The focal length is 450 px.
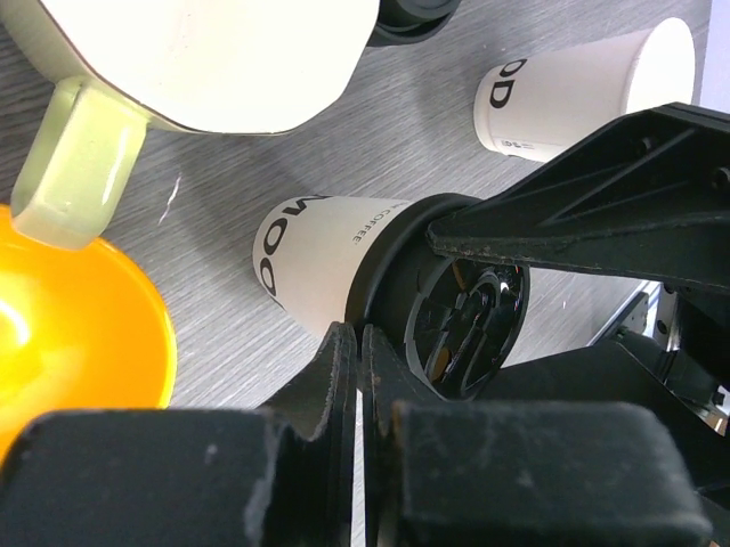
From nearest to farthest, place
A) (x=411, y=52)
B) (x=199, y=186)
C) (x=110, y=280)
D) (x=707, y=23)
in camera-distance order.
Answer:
(x=110, y=280), (x=199, y=186), (x=411, y=52), (x=707, y=23)

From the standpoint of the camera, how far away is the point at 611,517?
3.0cm

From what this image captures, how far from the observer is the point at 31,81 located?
163mm

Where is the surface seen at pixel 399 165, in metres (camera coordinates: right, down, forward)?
(0.022, -0.071, 0.287)

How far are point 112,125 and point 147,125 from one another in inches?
0.49

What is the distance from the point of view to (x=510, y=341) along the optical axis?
185mm

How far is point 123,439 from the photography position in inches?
1.28

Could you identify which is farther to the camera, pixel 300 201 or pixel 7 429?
pixel 300 201

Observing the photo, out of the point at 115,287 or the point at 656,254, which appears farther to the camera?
the point at 115,287

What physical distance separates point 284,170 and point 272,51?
10.8 centimetres

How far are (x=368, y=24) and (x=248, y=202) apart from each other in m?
0.130

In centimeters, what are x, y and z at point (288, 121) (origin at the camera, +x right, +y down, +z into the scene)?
(-1.9, -3.8, 11.0)

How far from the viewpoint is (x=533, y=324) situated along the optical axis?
45.4 centimetres

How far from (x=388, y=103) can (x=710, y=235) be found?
204 millimetres

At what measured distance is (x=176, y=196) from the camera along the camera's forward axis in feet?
0.674

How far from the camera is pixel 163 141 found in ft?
0.644

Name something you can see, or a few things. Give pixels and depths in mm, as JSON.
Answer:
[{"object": "white paper cup", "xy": [315, 262], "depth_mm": 175}, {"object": "orange bowl", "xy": [74, 319], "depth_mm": 167}]

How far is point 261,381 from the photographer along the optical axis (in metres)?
0.262
